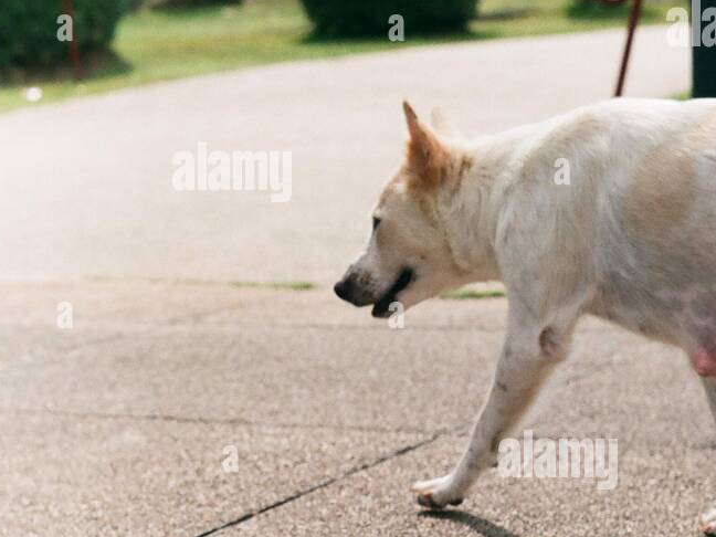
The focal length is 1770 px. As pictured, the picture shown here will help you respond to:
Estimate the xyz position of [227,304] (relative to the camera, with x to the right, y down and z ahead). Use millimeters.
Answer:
(-683, 188, 9225)

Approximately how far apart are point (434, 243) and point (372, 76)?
13344 millimetres

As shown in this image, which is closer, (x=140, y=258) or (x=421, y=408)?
(x=421, y=408)

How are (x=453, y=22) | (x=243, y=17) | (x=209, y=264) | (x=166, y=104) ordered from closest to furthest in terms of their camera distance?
(x=209, y=264) < (x=166, y=104) < (x=453, y=22) < (x=243, y=17)

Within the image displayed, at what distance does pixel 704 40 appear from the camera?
8.59 m

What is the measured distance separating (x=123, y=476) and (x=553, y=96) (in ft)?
34.3

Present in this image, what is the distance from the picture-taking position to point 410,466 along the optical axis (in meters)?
5.97

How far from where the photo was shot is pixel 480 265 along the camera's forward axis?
17.7ft

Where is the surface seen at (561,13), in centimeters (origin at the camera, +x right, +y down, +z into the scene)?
(291, -364, 2550)

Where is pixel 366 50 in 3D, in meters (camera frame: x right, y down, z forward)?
(0.10, -2.69, 21.83)

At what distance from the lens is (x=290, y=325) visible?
859 centimetres

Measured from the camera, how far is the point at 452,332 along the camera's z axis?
8.21 m

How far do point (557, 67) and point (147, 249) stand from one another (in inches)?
316

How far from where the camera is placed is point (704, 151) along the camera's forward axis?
479cm

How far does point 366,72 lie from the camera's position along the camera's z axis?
62.3 ft

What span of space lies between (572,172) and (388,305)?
2.59 ft

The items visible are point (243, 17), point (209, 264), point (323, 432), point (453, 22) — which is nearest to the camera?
point (323, 432)

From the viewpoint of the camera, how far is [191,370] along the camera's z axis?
767cm

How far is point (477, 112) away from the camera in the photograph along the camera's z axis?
15.3 m

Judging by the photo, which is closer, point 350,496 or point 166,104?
point 350,496

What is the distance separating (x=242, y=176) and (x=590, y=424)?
24.9 ft

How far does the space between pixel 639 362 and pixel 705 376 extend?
7.75 ft

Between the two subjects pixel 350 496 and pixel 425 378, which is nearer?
pixel 350 496
